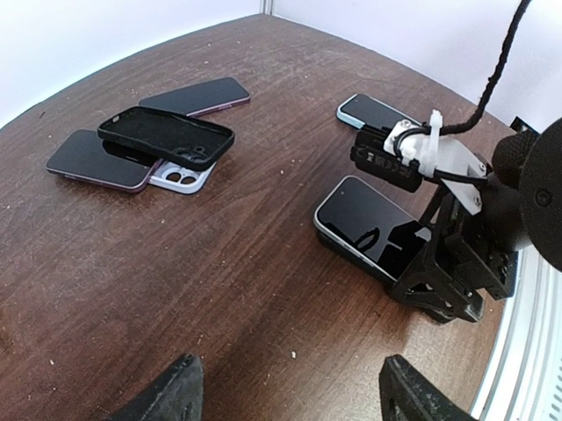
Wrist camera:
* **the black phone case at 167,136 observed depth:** 290 millimetres
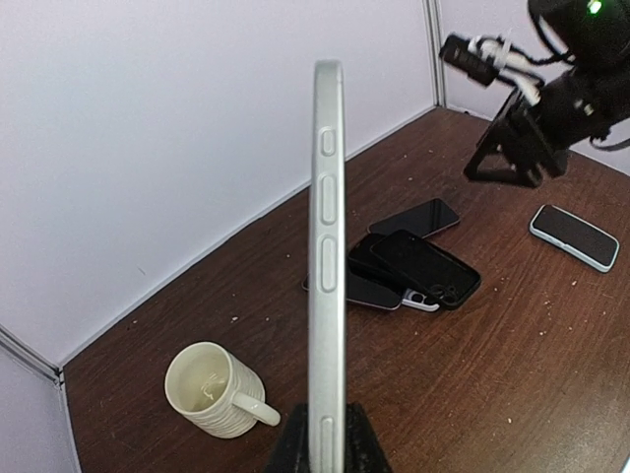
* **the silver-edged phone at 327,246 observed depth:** 70 millimetres
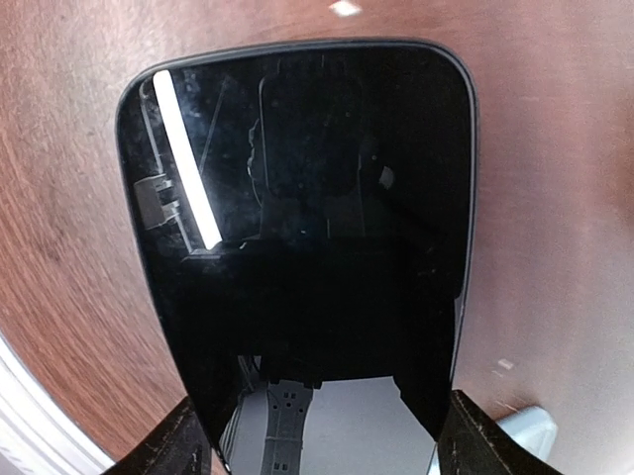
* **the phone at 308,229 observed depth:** 65 millimetres
